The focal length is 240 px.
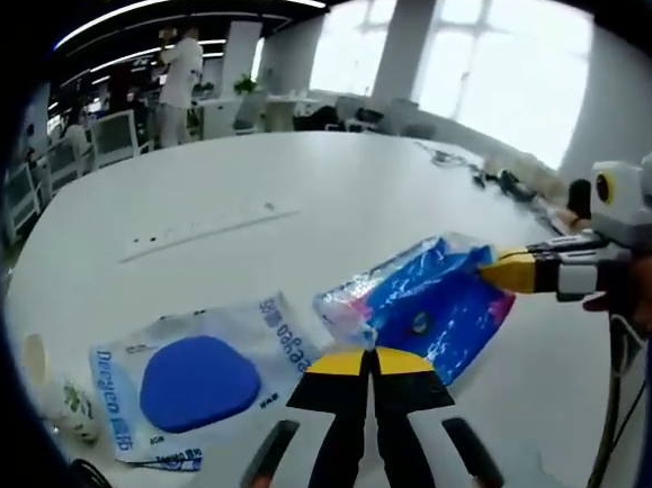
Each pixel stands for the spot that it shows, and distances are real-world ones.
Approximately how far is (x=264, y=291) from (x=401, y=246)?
0.205 meters

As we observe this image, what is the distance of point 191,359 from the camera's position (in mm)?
157

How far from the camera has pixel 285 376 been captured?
0.163 metres

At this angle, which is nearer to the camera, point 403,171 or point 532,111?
point 403,171

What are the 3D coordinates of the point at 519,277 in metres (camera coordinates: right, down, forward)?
(0.140, 0.024, 0.131)

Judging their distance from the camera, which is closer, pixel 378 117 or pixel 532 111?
pixel 532 111

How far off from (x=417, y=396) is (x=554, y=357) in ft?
0.997

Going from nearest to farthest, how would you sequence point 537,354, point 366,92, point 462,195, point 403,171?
point 537,354
point 462,195
point 403,171
point 366,92

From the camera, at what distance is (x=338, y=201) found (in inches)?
16.90

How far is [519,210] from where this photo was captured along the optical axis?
1.941 ft

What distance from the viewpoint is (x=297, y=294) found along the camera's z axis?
0.247 meters

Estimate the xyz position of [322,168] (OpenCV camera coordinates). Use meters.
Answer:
(-0.011, -0.185, 0.565)

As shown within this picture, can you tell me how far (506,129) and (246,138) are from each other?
6.803 ft

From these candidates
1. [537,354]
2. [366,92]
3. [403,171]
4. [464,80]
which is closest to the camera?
[537,354]

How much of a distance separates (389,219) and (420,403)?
0.359 metres

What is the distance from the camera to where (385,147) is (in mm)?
866

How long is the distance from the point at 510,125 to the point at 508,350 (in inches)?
85.73

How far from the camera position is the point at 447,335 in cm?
14.3

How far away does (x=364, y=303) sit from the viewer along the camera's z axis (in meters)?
0.148

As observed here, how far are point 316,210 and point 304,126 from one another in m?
2.225

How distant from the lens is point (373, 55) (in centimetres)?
239.2

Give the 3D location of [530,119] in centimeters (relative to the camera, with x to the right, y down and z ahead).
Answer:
(165.7, -108.5, 123.7)

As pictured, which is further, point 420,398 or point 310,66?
point 310,66
